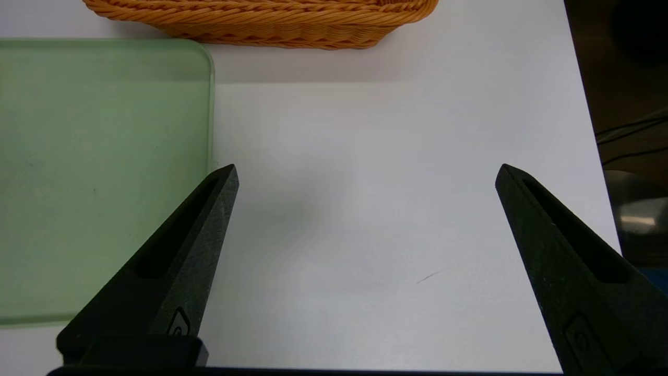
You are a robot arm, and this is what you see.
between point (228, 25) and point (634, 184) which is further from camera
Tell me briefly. Point (634, 184), it's more distant.
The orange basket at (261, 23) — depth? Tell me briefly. Approximately 28.4 cm.
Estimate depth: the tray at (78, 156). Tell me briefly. I'd say 32.2 cm.
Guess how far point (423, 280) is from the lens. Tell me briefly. The depth is 32.0 cm.
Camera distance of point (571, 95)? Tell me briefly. Estimated at 38.5 cm.
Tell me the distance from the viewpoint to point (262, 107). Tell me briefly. About 35.1 cm from the camera.
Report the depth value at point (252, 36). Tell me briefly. Approximately 34.9 cm.
